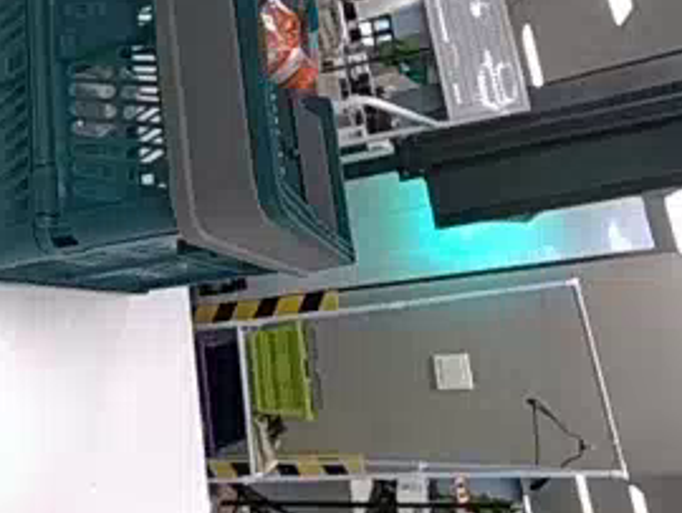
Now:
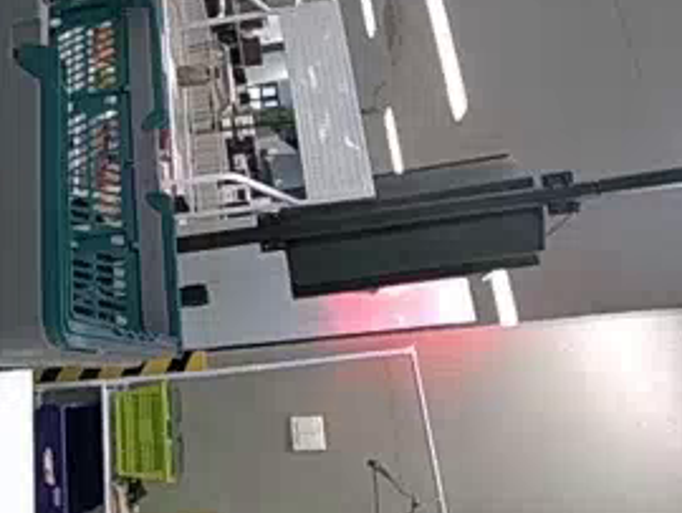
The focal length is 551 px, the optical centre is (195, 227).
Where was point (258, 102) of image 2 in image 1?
[370, 38]
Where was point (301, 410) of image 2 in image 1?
[444, 348]
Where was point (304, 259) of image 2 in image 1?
[449, 184]
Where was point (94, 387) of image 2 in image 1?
[229, 329]
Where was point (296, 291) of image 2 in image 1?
[440, 222]
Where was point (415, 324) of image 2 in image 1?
[576, 254]
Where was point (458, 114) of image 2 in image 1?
[620, 18]
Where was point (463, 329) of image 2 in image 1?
[638, 257]
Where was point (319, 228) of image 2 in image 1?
[466, 149]
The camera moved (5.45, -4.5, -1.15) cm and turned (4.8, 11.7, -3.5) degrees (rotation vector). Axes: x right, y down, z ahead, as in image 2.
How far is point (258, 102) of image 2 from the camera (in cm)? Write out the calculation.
Match in image 1: (370, 38)
Lens distortion: small
With the camera's turn undone = (370, 38) rotated by (-4.8, -11.7, 3.5) degrees = (259, 102)
Parallax in x = 259 − 258 = 1 px, too small to triangulate
Depth by eye ≈ 856.9 cm
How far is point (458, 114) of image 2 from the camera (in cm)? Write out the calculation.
Match in image 1: (620, 18)
Lens distortion: small
With the camera's turn undone = (620, 18) rotated by (-4.8, -11.7, 3.5) degrees = (464, 110)
Parallax in x = 464 − 458 = 6 px, too small to triangulate
Depth by eye ≈ 437.5 cm
